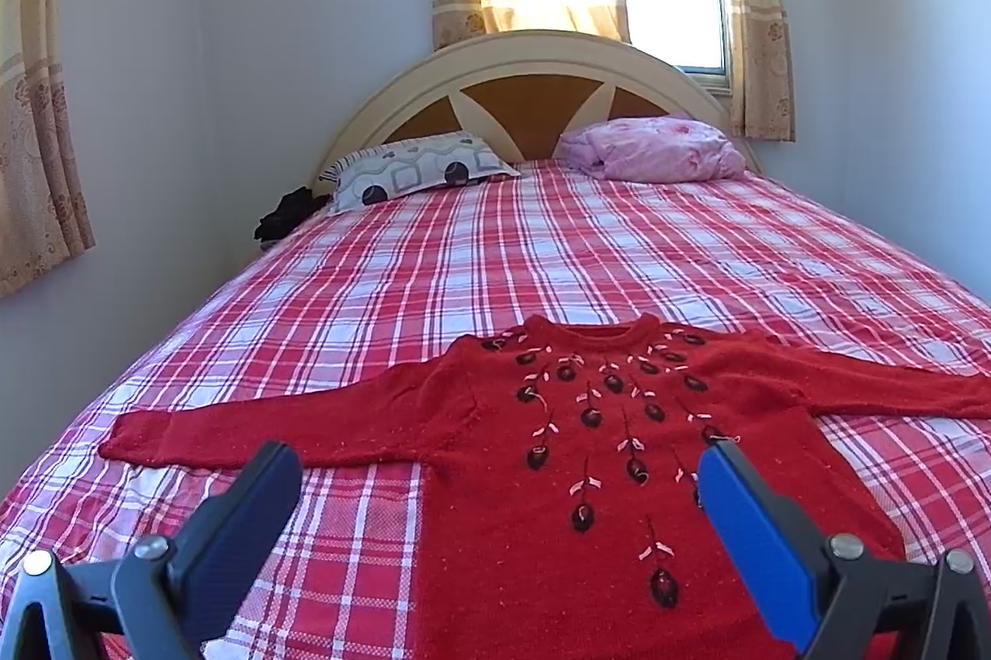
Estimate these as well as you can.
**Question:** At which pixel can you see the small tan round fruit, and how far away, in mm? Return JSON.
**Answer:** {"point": null, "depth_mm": null}

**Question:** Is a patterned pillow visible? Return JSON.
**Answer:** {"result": true}

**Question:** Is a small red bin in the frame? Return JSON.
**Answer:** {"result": false}

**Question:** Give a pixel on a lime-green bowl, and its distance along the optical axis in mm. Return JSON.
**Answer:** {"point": null, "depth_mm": null}

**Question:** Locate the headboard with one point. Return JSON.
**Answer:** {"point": [527, 92]}

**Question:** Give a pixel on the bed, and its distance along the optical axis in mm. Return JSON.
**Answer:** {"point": [667, 263], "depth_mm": 803}

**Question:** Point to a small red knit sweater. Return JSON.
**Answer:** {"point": [573, 558]}

